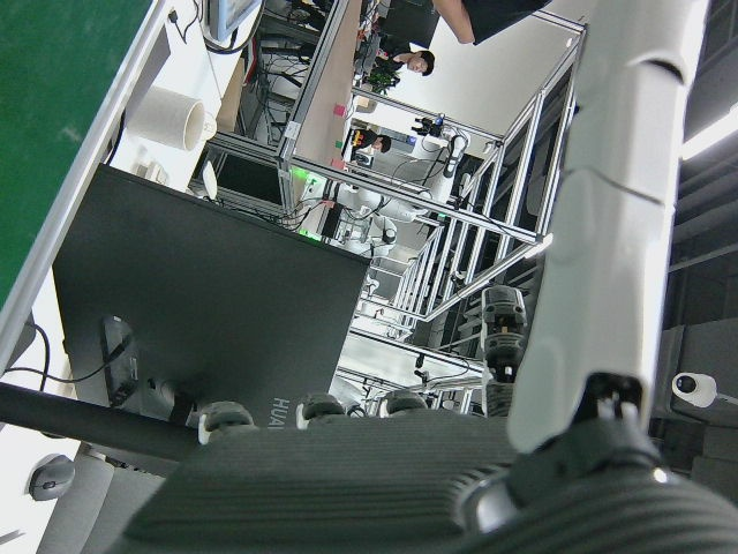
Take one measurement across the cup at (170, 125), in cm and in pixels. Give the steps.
True span ≈ 7.9 cm
Opposite edges: (165, 144), (181, 95)
Apparent span = √((181 - 165)² + (144 - 95)²) = 52 px
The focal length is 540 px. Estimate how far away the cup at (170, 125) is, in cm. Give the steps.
Depth = focal length · true span / apparent span = 540 · 7.9 / 52 = 82.0 cm
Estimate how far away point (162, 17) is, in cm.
24.8
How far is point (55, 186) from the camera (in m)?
0.202
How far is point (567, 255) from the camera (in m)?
0.084
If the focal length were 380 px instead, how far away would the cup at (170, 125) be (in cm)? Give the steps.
Depth = focal length · true span / apparent span = 380 · 7.9 / 52 = 57.7 cm
